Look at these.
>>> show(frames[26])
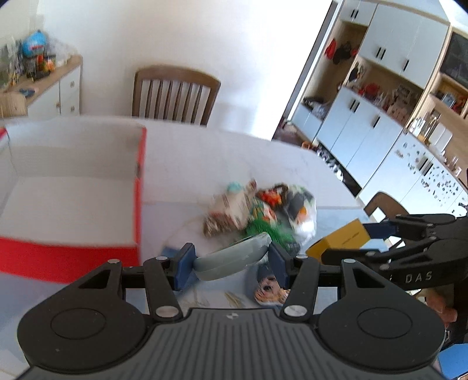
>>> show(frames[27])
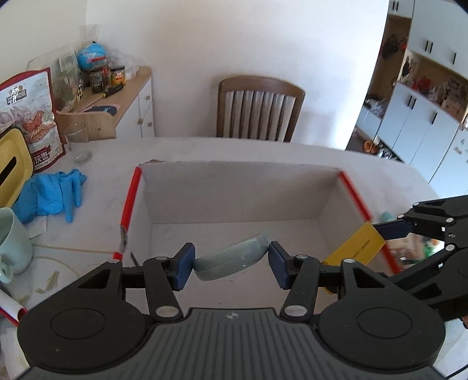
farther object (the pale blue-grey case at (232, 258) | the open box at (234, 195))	the open box
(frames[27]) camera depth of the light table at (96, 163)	16.2 inches
